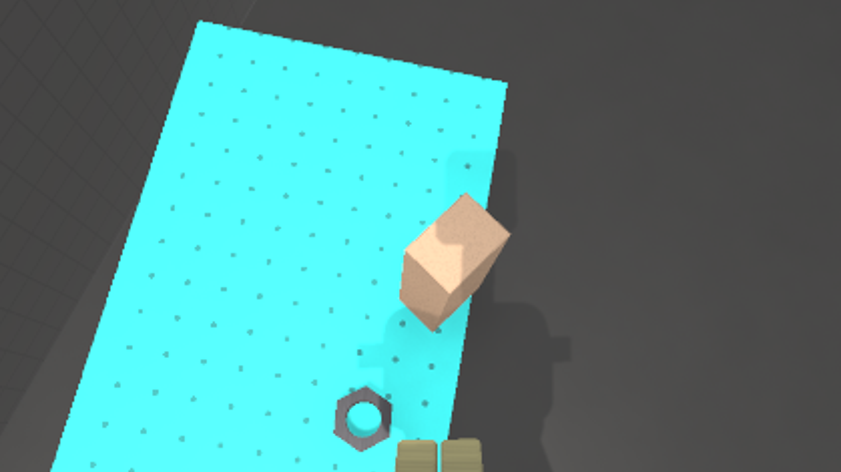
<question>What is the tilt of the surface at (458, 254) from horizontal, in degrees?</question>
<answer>0°</answer>
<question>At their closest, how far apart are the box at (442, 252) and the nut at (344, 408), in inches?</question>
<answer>2.0 inches</answer>
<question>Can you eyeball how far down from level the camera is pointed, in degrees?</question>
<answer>73°</answer>
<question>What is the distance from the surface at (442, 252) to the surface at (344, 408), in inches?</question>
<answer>5.0 inches</answer>
